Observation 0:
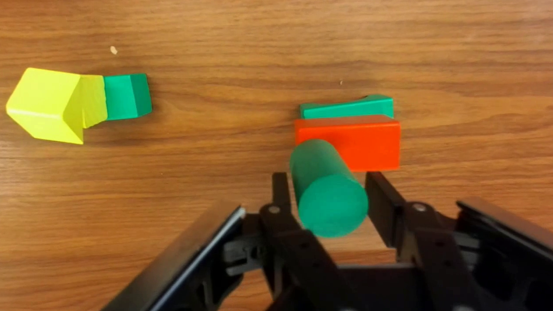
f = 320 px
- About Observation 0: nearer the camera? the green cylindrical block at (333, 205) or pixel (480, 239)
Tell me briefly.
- Pixel (480, 239).
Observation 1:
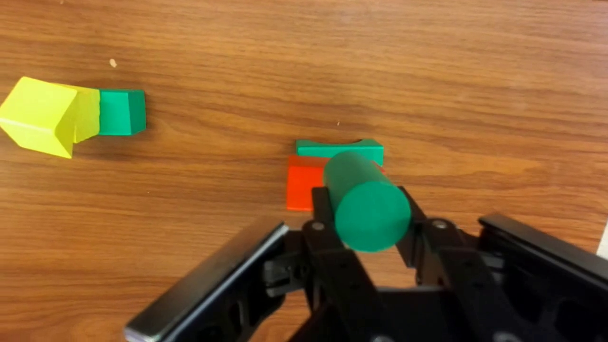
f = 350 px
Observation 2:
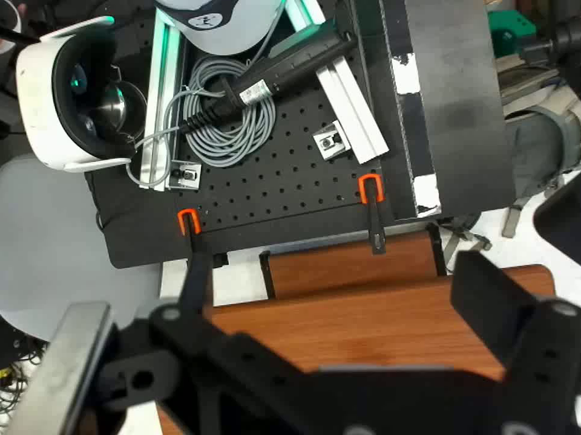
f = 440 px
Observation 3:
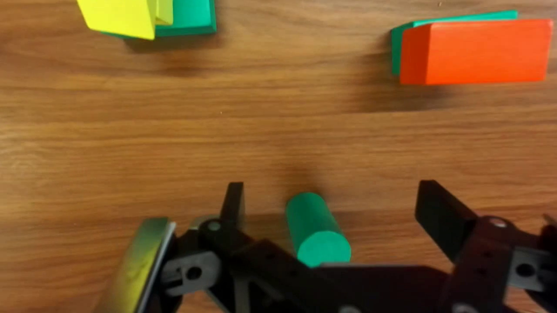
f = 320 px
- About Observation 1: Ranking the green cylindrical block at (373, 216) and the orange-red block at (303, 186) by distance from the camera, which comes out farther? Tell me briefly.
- I think the orange-red block.
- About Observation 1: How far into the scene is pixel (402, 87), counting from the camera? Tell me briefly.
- Roughly 0.260 metres from the viewpoint.
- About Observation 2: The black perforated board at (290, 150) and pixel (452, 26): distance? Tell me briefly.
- Best guess: 0.253 metres.
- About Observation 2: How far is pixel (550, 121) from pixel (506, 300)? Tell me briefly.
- Approximately 0.977 metres.
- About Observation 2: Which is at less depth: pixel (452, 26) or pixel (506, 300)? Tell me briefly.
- Pixel (506, 300), by the look of it.
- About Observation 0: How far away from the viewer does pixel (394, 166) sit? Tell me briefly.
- Looks like 0.193 metres.
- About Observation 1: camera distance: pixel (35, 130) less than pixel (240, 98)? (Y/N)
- Y
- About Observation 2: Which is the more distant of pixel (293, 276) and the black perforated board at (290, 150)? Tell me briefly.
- Pixel (293, 276), it's more distant.
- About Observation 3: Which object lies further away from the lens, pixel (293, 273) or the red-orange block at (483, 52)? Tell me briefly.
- The more distant is the red-orange block at (483, 52).
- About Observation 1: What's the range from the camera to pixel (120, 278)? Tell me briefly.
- Maybe 0.288 metres.
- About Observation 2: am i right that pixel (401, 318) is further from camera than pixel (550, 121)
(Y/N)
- N
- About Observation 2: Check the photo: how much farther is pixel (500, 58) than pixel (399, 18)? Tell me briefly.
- The gap is 0.233 metres.
